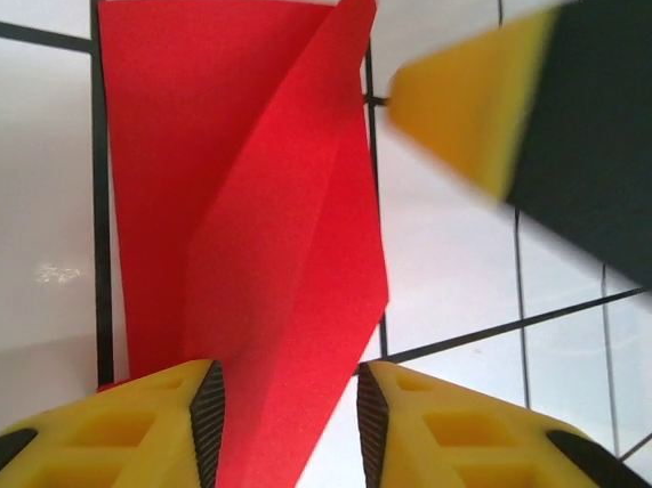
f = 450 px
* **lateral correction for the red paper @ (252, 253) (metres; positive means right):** -0.011
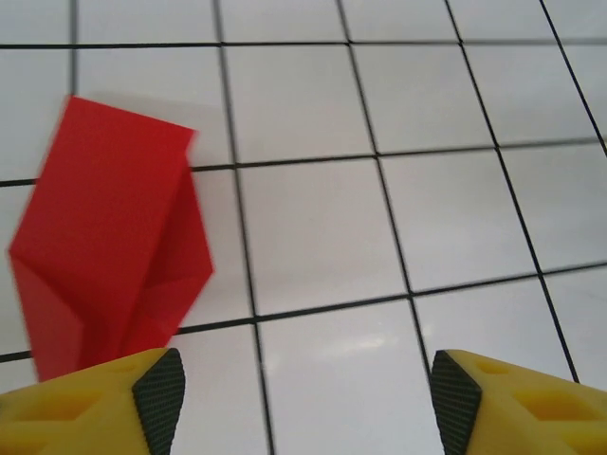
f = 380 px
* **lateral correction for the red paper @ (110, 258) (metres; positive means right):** -0.098
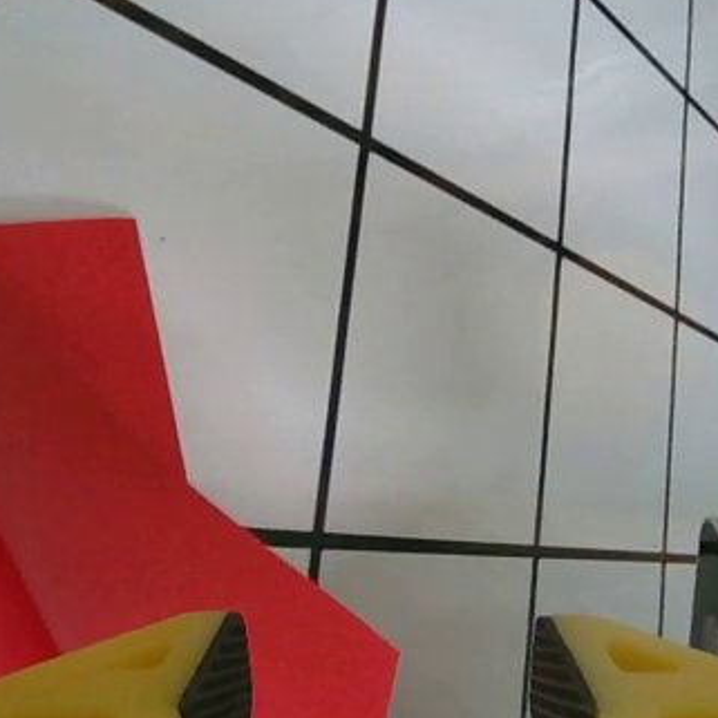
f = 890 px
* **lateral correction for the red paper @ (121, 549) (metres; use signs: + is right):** -0.046
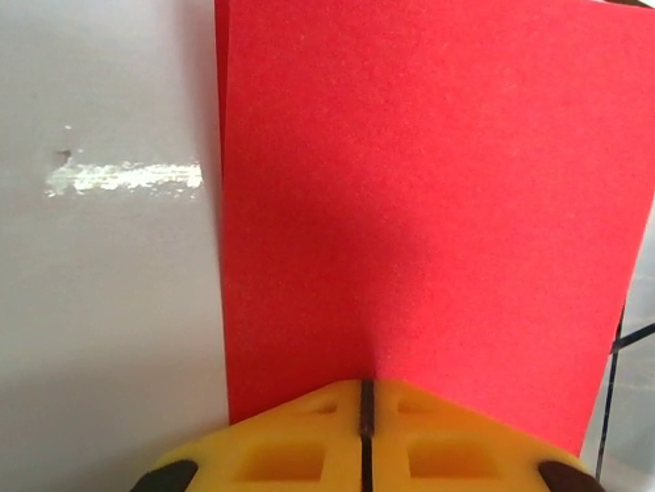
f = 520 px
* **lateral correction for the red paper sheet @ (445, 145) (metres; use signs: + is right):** 0.011
